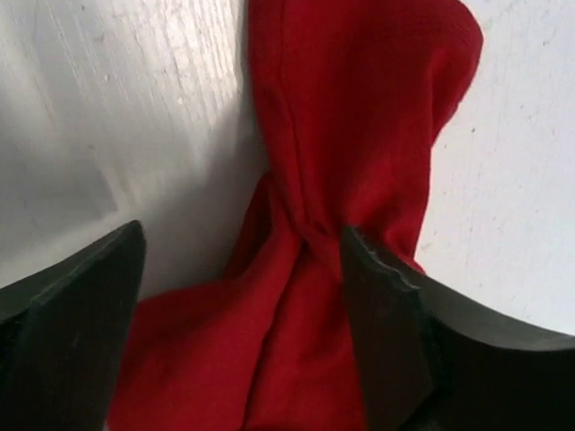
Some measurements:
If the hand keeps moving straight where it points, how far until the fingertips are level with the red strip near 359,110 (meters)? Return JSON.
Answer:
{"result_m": 0.038}
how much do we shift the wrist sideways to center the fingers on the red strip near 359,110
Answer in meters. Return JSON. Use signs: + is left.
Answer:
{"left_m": -0.039}
